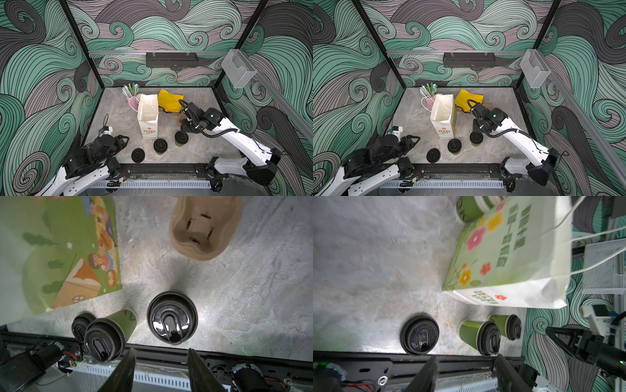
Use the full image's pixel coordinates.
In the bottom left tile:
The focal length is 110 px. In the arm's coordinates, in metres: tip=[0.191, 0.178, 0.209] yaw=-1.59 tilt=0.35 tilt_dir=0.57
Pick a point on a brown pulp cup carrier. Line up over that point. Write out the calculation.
Brown pulp cup carrier: at (203, 230)
Going straight down, the gripper lands at: (170, 316)
Gap right in the picture ≈ 0.054 m
Gap up in the picture ≈ 0.144 m
Picture right, in the arm's axes = (cos(yaw), sin(yaw)) = (cos(-1.59), sin(-1.59)) = (-0.019, -1.000)
Picture up, in the arm's axes = (-sin(yaw), cos(yaw)) = (1.000, -0.019)
Move = gap right × picture right + gap up × picture up = 0.054 × (-0.019, -1.000) + 0.144 × (1.000, -0.019) = (0.143, -0.057) m
Goal = tip + move = (0.191, 0.178) + (0.143, -0.057) = (0.334, 0.121) m
Distance to move = √(0.143² + (-0.057)²) = 0.154 m
Lined up before the move (within 0.02 m)? 0.154 ≥ 0.02, so no
